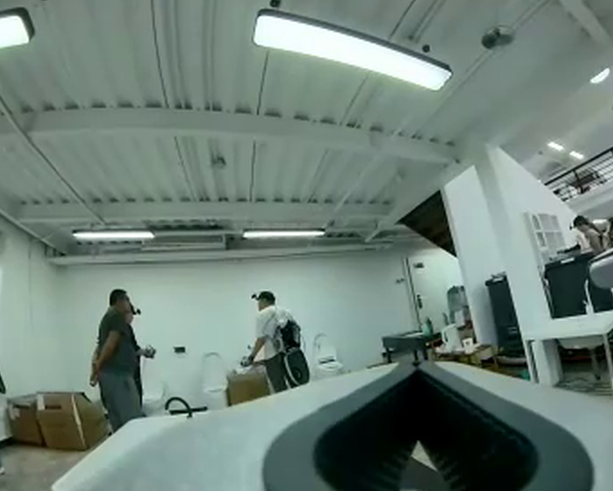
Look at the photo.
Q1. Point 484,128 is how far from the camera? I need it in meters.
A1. around 2.295 m

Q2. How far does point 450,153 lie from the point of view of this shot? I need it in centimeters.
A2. around 270.6 cm

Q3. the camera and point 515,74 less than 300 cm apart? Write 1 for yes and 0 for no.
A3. 1

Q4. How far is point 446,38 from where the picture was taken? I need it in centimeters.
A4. around 146.0 cm

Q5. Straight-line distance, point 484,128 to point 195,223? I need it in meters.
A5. around 4.442 m

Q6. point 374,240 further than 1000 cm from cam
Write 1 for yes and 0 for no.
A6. 0

